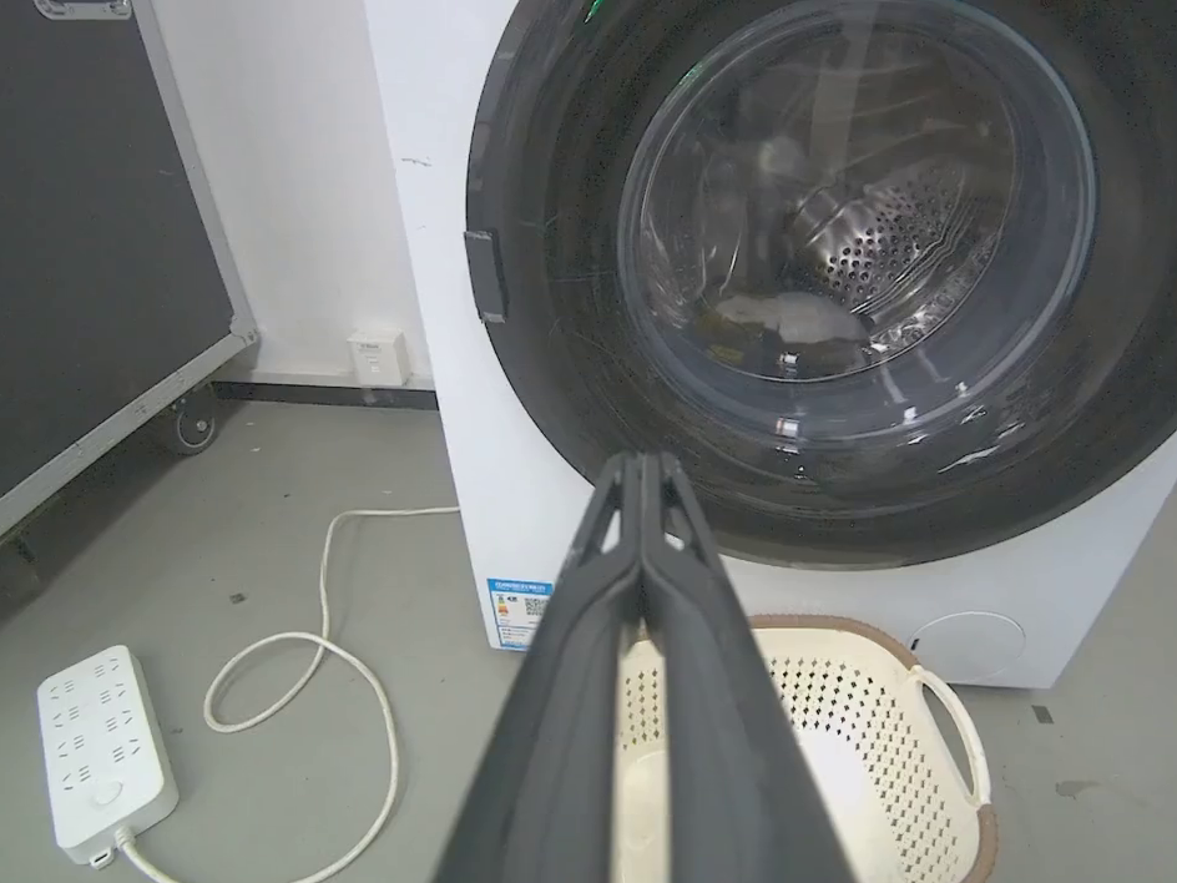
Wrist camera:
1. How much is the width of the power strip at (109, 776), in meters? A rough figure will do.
I'd estimate 0.11 meters.
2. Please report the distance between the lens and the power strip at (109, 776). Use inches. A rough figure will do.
Approximately 22 inches.
